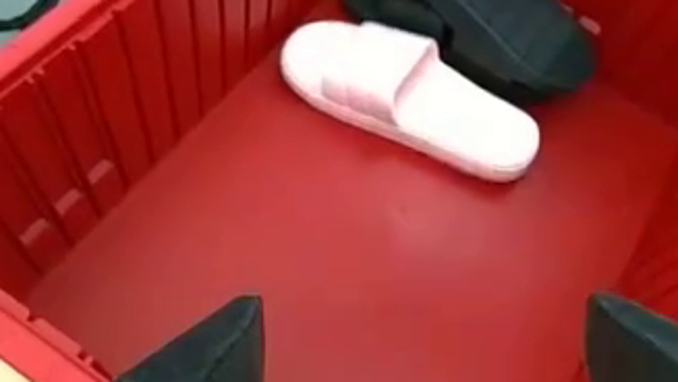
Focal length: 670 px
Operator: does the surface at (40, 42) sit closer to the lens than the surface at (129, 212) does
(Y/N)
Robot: Y
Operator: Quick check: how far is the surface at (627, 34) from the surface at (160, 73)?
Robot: approximately 432 mm
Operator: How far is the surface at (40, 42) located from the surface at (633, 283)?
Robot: approximately 473 mm
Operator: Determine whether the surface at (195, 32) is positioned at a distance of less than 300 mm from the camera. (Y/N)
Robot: N
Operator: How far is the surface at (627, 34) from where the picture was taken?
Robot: approximately 633 mm
